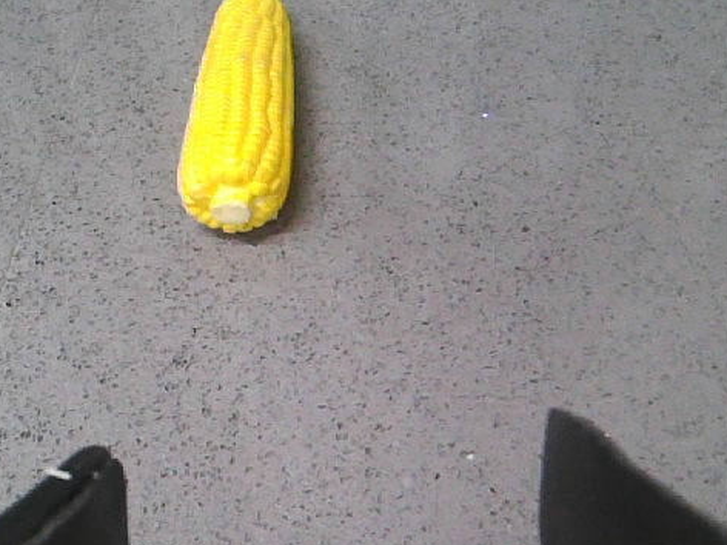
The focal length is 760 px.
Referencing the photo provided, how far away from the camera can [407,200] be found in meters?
0.365

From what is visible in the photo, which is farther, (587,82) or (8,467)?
(587,82)

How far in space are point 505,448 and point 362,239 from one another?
11.6 centimetres

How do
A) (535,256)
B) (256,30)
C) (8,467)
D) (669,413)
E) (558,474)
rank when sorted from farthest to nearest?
(256,30), (535,256), (669,413), (8,467), (558,474)

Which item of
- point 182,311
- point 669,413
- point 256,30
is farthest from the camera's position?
point 256,30

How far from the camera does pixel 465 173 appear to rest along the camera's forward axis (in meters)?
0.377

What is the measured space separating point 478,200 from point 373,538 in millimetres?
170

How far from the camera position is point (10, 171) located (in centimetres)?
37.1

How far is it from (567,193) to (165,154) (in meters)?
0.199

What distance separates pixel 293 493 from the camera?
10.79 inches

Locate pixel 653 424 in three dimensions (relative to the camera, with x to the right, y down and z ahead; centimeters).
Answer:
(11.0, 5.8, 29.6)

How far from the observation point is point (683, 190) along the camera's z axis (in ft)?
1.223

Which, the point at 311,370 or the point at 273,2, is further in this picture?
the point at 273,2

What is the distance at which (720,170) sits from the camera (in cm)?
38.1

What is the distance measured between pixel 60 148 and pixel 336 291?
168 millimetres

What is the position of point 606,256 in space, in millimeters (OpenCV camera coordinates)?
(108, -7, 347)

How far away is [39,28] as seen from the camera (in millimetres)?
444

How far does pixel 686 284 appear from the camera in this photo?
33.8cm

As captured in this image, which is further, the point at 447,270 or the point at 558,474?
the point at 447,270

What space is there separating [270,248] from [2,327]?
119mm

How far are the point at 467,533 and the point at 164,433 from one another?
0.389ft

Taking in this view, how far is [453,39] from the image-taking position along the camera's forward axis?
17.52 inches

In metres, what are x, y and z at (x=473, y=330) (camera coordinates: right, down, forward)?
(0.046, 0.024, 0.320)
